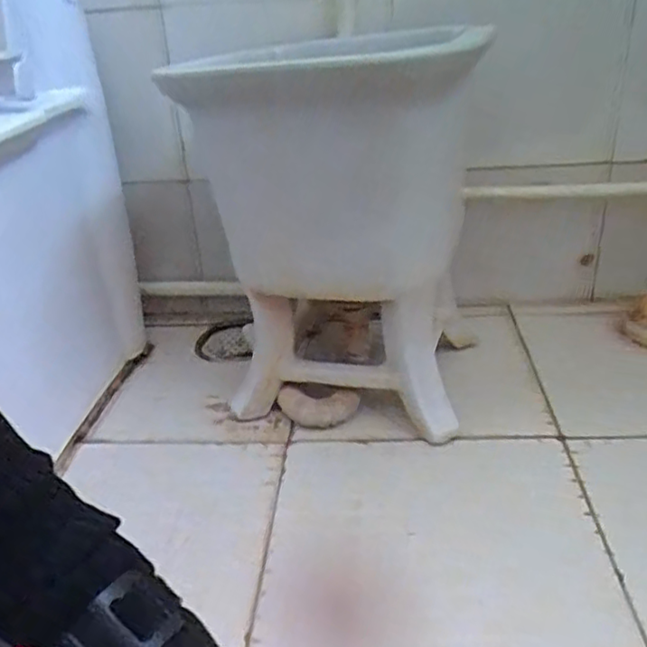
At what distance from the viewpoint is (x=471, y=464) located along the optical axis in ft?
2.43

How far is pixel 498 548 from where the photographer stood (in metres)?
0.63

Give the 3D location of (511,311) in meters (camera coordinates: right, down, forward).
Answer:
(0.301, -0.019, 1.034)

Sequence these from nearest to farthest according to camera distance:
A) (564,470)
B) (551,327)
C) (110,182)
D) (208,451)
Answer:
(564,470), (208,451), (110,182), (551,327)

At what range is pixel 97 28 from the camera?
40.63 inches

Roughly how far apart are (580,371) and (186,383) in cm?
58.0

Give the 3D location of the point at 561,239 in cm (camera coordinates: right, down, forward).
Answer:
(35.8, -12.6, 97.3)

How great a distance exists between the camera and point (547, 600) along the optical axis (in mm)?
564

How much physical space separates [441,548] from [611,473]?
21.3cm

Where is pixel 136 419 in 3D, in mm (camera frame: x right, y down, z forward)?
(-246, 127, 852)

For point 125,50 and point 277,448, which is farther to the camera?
point 125,50

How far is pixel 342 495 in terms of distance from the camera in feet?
2.33

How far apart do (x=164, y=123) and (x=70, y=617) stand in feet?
2.90

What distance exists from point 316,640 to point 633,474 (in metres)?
0.38

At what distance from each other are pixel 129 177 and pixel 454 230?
1.820 feet

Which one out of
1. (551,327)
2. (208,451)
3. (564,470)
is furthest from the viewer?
(551,327)

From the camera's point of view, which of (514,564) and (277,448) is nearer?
(514,564)

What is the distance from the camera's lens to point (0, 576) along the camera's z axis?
25.8 centimetres

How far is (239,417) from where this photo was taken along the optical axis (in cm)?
83.5

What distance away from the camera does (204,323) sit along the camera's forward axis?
1.08 m

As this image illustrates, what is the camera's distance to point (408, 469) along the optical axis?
2.459 ft

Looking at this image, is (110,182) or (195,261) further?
(195,261)

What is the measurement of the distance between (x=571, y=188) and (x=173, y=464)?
2.211 ft
